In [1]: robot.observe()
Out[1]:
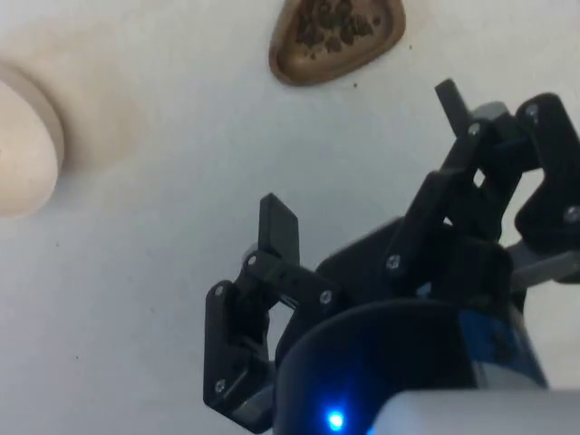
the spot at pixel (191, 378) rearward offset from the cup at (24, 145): 153mm
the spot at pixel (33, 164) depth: 441mm
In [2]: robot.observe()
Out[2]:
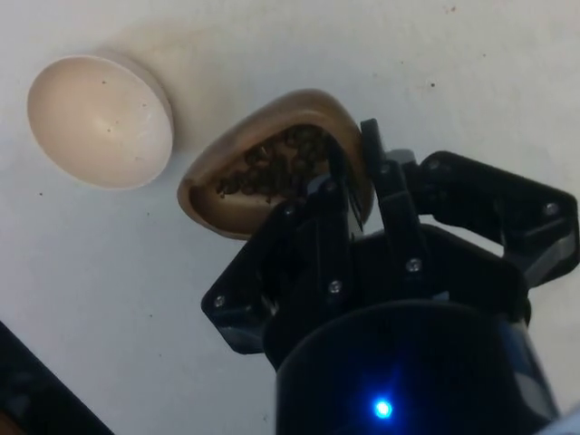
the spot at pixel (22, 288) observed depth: 640mm
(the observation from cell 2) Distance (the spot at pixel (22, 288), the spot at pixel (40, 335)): 78mm
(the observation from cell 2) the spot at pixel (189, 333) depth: 660mm
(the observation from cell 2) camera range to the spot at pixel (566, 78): 440mm
